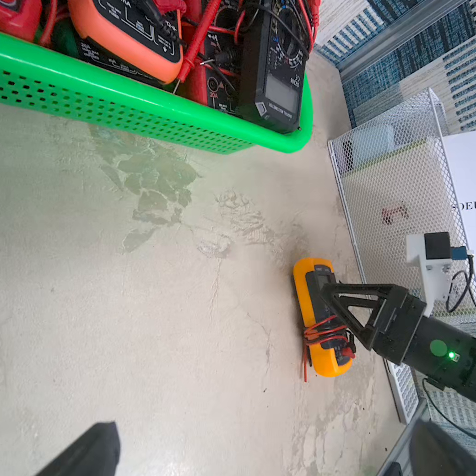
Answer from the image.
Query: how far sideways is the dark multimeter at 273,60 from the tool tip
Result: 0.6 centimeters right.
Query: How far should I advance the hand so its fingertips are level with the dark multimeter at 273,60?
Result: About 23.6 centimeters.
Query: To have my jaws aim straight at the dark multimeter at 273,60, which way in my camera view: up or down?
Result: Up.
